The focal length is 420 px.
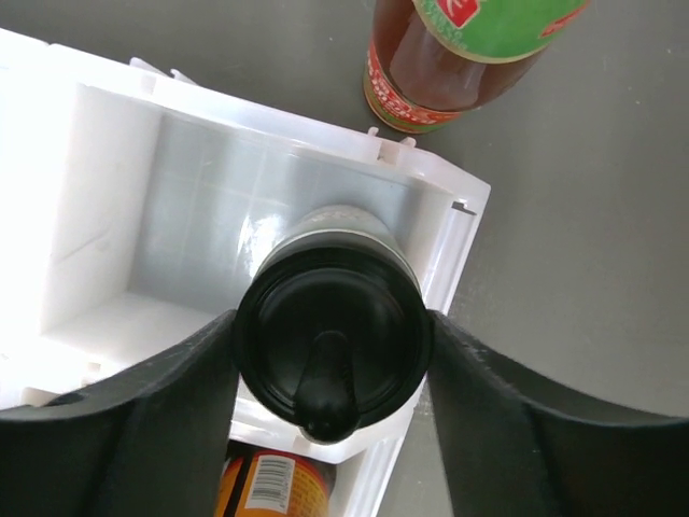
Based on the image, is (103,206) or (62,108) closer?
(62,108)

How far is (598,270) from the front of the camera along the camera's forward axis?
0.798 ft

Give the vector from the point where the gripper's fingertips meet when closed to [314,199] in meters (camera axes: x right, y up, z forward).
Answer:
(-0.012, 0.054, 0.082)

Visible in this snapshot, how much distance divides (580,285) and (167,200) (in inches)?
9.47

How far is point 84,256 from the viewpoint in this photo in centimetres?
18.2

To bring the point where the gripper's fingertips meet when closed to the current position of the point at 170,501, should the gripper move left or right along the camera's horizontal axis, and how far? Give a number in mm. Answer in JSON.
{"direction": "left", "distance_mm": 31}

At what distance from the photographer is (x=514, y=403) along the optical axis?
0.074 m

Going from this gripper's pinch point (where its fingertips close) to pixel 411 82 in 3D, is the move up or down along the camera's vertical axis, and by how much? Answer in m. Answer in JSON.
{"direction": "up", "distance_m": 0.076}

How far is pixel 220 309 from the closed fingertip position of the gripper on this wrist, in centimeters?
11.5

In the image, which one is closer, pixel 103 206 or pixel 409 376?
pixel 409 376

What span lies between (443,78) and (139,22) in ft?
0.589

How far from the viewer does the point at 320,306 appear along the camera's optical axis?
11.4 cm

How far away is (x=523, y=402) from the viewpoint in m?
0.073

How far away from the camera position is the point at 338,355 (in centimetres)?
10.3

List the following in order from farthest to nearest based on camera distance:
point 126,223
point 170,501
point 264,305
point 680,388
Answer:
point 680,388 → point 126,223 → point 264,305 → point 170,501

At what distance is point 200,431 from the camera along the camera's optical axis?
0.099 meters

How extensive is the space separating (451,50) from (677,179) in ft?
0.684

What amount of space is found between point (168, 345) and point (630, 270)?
25.4 cm

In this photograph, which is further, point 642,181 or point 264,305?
point 642,181

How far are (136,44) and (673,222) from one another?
310 mm

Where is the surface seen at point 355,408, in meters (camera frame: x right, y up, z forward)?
(0.002, -0.032, 0.092)

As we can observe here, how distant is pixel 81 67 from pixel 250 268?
0.404 feet

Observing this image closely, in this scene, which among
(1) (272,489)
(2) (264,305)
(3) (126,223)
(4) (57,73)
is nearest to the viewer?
(2) (264,305)

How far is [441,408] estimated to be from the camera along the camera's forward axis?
0.401 ft

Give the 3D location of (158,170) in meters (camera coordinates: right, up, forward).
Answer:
(-0.100, 0.049, 0.227)

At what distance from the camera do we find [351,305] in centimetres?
11.4

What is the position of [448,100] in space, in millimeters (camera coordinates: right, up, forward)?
(33, 51, 133)
